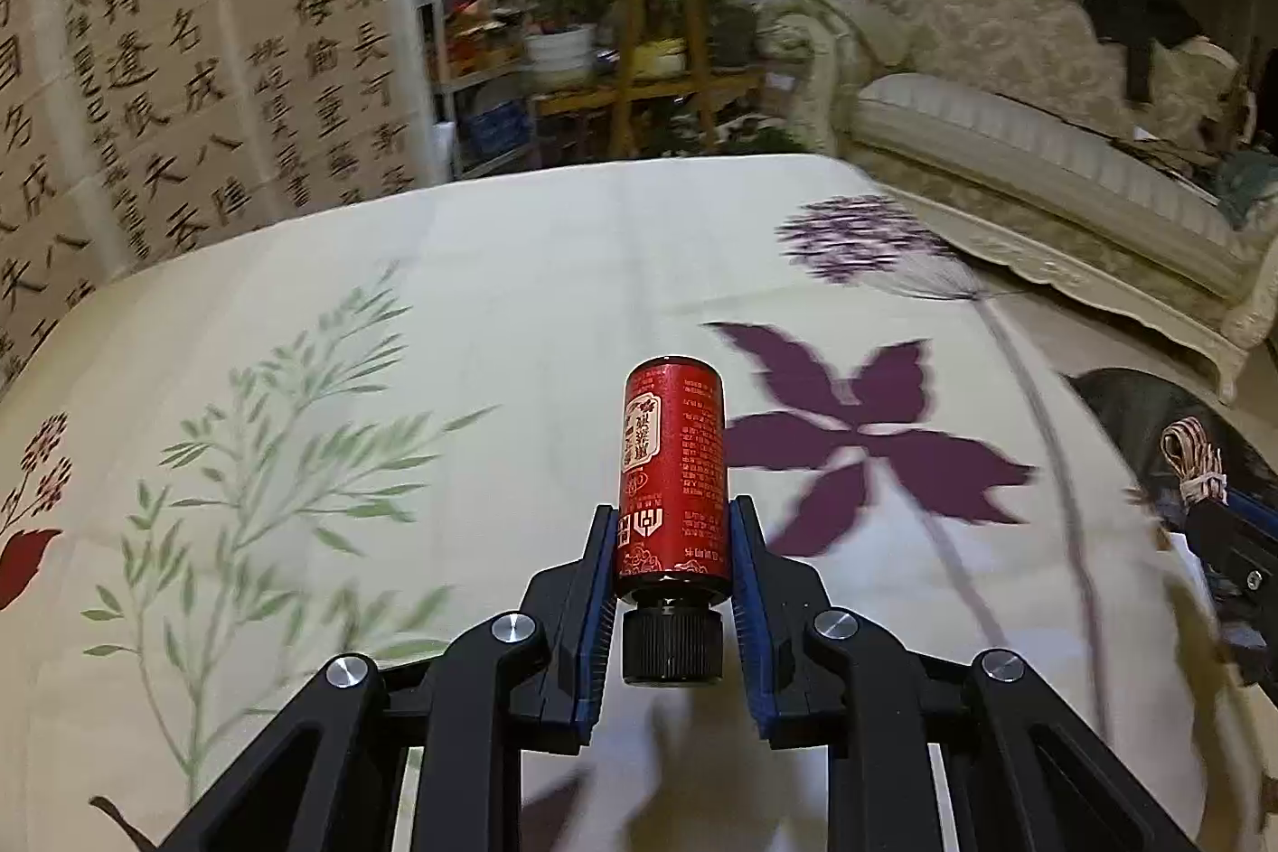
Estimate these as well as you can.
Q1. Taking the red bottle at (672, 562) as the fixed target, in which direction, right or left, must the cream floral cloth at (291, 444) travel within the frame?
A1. right

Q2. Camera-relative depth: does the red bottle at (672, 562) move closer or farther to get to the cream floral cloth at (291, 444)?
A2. farther

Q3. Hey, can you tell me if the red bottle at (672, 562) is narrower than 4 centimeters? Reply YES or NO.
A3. YES

